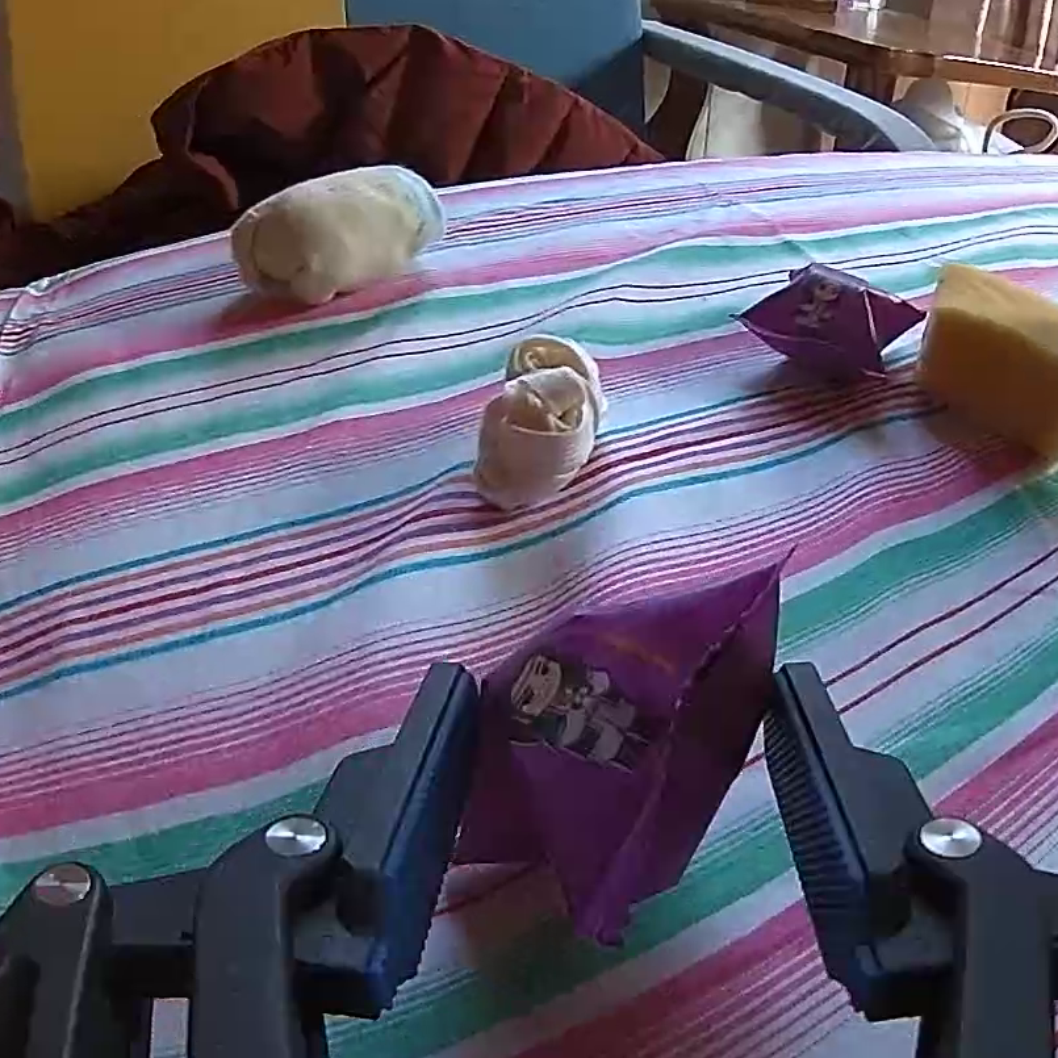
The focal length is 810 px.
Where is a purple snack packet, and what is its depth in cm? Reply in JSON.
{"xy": [619, 727], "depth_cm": 10.9}
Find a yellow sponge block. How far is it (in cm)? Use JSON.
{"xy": [1006, 352], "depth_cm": 24.6}
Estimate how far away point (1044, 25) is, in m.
1.32
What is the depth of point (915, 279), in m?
0.36
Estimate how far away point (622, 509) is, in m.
0.21
